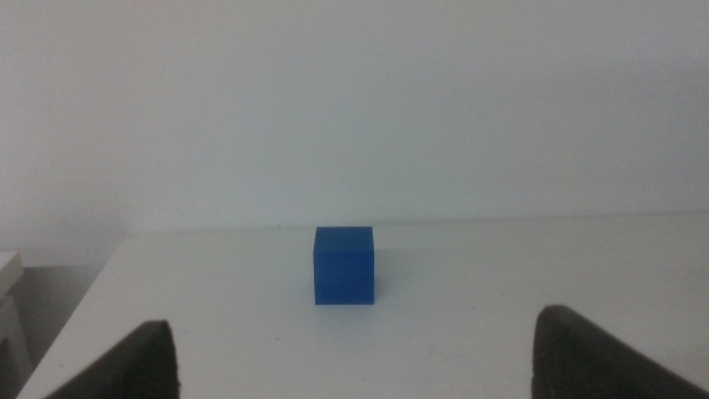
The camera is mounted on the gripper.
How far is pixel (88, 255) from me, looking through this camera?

Depth: 64.8 cm.

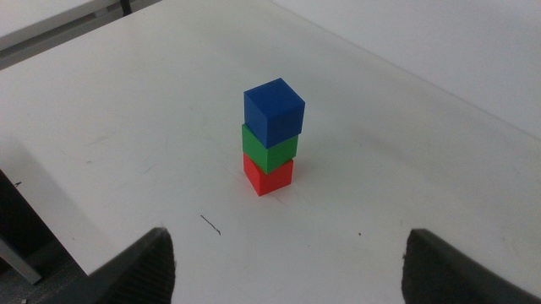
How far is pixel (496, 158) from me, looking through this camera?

Depth: 58.7 cm.

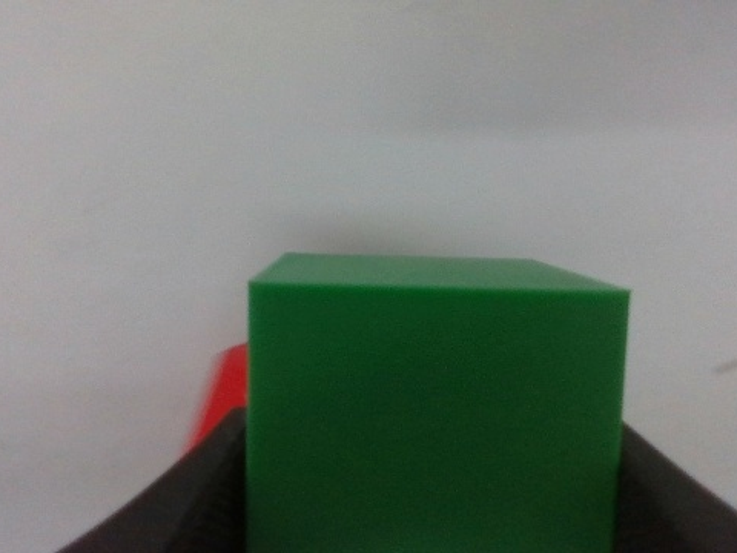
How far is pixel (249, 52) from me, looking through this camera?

Depth: 23.3 cm.

